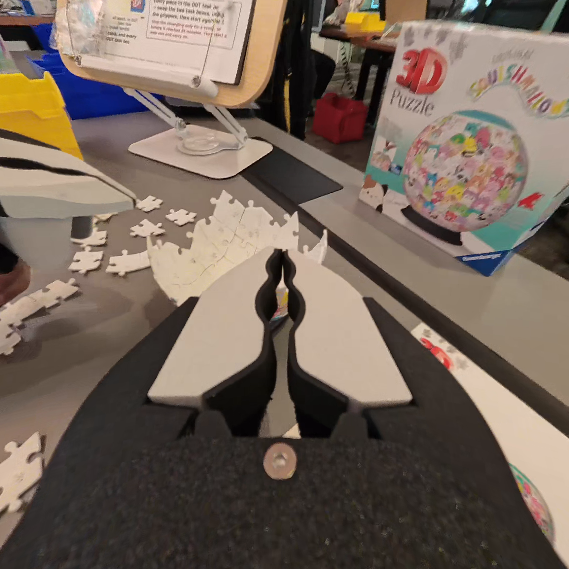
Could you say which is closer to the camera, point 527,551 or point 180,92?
point 527,551

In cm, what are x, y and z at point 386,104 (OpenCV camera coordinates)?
(11.6, -20.4, 29.9)

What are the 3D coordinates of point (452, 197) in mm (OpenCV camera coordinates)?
(180, -94, 286)

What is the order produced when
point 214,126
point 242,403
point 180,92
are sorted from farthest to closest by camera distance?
point 214,126, point 180,92, point 242,403

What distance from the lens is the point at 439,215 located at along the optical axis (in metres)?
0.306

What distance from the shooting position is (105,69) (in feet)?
1.100

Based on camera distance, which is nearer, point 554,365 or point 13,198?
point 13,198

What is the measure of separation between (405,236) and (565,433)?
0.224 m

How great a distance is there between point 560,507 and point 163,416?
23.6 centimetres

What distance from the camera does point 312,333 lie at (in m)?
0.081

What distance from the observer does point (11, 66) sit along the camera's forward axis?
0.688 m

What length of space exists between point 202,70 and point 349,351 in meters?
0.363

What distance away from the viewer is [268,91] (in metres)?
1.095

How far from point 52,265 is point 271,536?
190mm

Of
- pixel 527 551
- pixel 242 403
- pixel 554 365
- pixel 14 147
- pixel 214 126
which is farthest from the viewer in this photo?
pixel 214 126

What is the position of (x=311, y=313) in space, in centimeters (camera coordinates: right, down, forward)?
(0.9, 0.9, 8.8)

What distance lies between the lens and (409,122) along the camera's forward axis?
0.943ft

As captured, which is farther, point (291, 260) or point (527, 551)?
point (291, 260)

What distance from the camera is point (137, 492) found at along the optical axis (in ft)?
0.152

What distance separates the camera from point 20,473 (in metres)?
0.162

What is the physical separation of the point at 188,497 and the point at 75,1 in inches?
21.95

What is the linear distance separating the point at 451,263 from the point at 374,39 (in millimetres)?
2557

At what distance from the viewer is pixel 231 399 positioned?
67 mm
